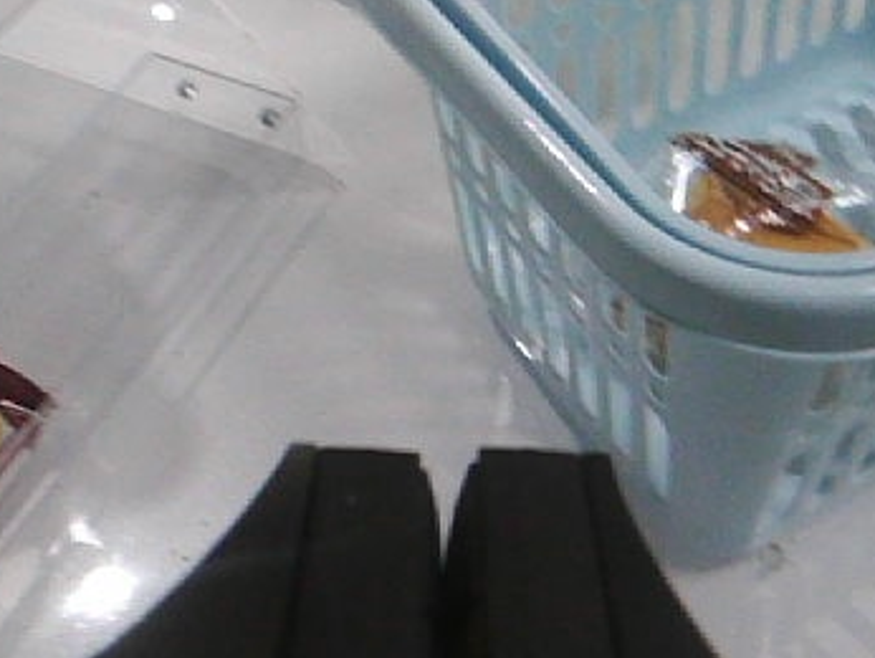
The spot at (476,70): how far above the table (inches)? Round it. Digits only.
7
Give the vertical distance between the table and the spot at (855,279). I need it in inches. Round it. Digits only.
7
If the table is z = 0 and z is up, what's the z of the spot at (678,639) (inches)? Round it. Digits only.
12
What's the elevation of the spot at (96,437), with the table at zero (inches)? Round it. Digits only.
0
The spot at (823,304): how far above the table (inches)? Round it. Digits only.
7
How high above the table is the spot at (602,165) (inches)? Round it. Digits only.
7
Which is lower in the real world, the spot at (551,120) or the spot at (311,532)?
spot at (551,120)
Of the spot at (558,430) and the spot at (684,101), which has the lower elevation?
spot at (558,430)
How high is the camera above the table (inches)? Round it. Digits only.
15
